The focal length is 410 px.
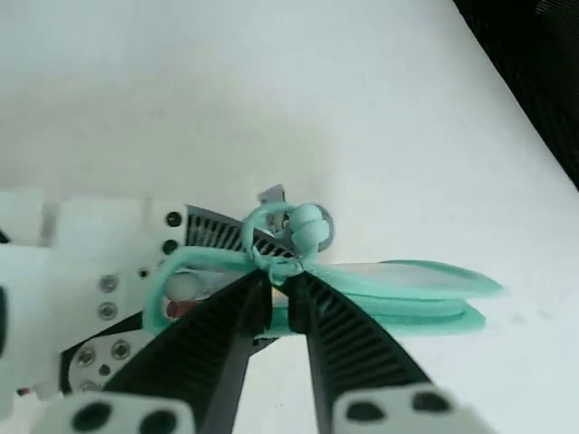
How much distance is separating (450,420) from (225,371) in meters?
0.046

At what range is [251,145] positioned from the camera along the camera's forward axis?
0.339 meters

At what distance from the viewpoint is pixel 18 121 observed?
0.301 meters

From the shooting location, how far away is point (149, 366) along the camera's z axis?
0.279ft

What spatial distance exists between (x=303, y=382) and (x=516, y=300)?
0.212 m

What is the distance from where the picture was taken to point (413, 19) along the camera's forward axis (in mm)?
392

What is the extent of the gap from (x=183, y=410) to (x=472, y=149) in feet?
1.249

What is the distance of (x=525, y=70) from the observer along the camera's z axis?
0.413 meters

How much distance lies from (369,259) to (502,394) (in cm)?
17.1

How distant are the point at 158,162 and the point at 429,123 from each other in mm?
244

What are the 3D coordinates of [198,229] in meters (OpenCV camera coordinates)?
(-0.039, 0.005, 0.158)

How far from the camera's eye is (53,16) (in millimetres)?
317

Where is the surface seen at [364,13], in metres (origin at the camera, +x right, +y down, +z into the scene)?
(0.060, -0.190, 0.381)

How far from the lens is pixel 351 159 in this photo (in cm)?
35.9

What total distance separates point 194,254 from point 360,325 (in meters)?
0.068

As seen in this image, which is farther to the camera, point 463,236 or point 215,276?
point 463,236

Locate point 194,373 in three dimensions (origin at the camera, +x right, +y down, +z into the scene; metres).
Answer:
(-0.022, 0.032, 0.085)

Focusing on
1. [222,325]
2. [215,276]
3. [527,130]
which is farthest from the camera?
[527,130]

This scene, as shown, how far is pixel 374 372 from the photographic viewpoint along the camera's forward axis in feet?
0.283

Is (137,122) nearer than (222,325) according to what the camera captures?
No

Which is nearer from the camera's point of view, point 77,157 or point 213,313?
point 213,313

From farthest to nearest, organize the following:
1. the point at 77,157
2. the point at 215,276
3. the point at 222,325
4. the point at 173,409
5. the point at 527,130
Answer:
the point at 527,130 > the point at 77,157 > the point at 215,276 > the point at 222,325 > the point at 173,409

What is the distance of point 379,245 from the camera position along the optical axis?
0.355 metres
